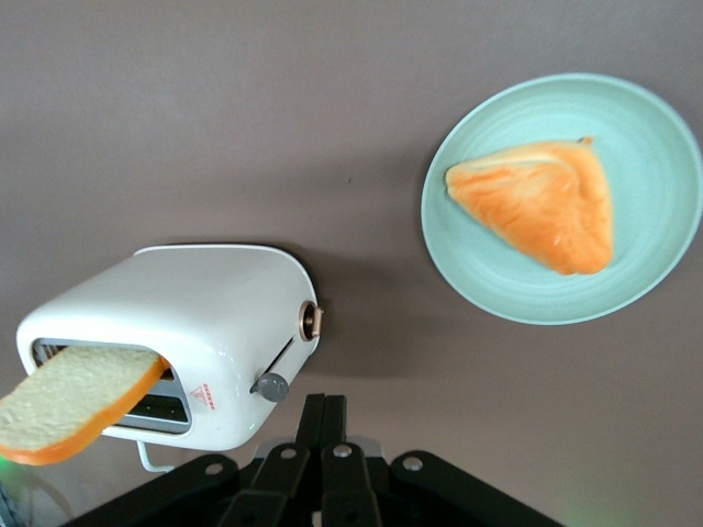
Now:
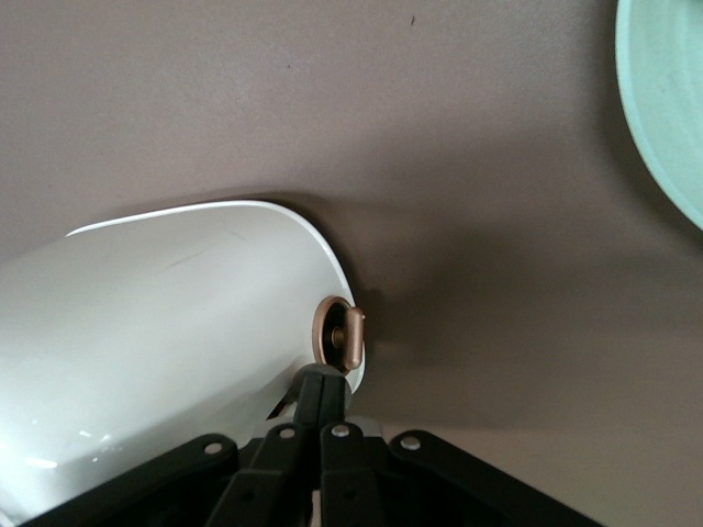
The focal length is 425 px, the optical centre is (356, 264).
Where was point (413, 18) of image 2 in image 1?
[355, 180]
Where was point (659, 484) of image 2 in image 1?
[454, 401]
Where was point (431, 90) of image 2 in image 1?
[360, 211]
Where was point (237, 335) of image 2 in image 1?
[269, 314]
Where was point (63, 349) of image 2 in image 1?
[211, 314]
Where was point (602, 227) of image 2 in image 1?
[429, 279]
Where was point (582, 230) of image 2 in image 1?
[421, 279]
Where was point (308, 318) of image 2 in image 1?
[295, 309]
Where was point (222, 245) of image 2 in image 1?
[260, 273]
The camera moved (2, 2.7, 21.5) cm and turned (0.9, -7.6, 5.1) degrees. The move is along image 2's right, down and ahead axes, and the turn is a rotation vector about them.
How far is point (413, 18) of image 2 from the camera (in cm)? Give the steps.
Same point in image 1: (355, 180)
Lens distortion: small
With the camera's turn undone = (355, 180) rotated by (-0.9, 7.6, -5.1) degrees = (404, 184)
Disparity in y = 184 − 18 = 166 px
Pixels from centre = 184 − 264 = -80 px
Depth = (focal length × move down − pixels from centre × move ahead) / disparity = (425 × 2.7 − (-80) × 21.5) / 166 = (1147.5 − (-1720)) / 166 = 2867.5 / 166 = 17.3 cm
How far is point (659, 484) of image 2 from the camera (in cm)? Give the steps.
Same point in image 1: (454, 401)
Lens distortion: small
With the camera's turn undone = (454, 401) rotated by (-0.9, 7.6, -5.1) degrees = (529, 402)
Disparity in x = 529 − 659 = -130 px
Pixels from centre = 529 − 356 = 173 px
Depth = (focal length × move right − pixels from centre × move ahead) / disparity = (425 × 2 − 173 × 21.5) / (-130) = (850 − 3719.5) / (-130) = -2869.5 / (-130) = 22.1 cm
